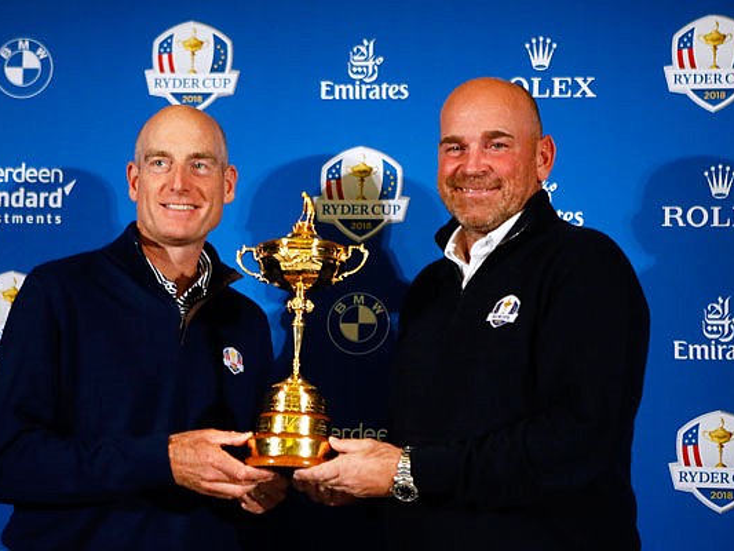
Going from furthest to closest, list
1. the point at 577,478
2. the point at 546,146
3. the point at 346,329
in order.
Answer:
the point at 346,329 → the point at 546,146 → the point at 577,478

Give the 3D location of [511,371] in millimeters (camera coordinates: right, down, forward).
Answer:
(323, 214, 2162)

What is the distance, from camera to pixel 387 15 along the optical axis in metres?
3.01

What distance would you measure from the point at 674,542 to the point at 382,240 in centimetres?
122

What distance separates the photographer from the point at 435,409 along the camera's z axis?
2257mm

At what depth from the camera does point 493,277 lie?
2.28 metres

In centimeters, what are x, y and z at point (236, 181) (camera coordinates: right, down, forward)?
(-37, -27, 273)

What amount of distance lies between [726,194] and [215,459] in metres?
1.69

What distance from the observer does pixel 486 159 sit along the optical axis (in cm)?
239

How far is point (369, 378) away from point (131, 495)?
905mm

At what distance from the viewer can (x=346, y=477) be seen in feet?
7.02

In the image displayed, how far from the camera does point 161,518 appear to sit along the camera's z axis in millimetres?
2268

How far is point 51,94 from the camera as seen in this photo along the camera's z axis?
3095 mm

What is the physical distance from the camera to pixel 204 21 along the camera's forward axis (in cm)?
307

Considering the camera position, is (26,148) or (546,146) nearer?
(546,146)

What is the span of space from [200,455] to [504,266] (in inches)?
32.5

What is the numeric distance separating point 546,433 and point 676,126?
126cm

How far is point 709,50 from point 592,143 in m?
0.44

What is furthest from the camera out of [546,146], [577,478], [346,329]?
[346,329]

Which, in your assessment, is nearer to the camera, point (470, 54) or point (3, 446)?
point (3, 446)

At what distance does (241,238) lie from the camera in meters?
3.00

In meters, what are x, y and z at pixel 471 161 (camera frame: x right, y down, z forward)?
(0.26, -0.28, 2.38)

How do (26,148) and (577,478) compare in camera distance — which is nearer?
(577,478)
